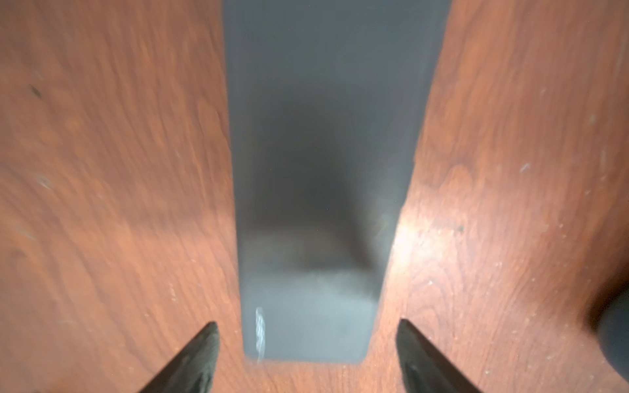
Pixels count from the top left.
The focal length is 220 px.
Operator: I want to know how far point (423, 79) is from the camera. Tell me briefly.
Robot: 9.4 cm from the camera.
Operator: So how far away from us is point (100, 170) in this picture? Tell me briefly.
Robot: About 11.2 cm from the camera.
Operator: How far off is point (127, 74) from whoever took this picture? Tell me briefly.
Robot: 9.5 cm, roughly.
Operator: Compute the depth of point (328, 61) in camera coordinates. Tell me briefly.
Robot: Its depth is about 8.9 cm.
Operator: Can you tell me whether point (435, 152) or point (135, 329) is closer to the camera? Tell me briefly.
Robot: Point (435, 152).
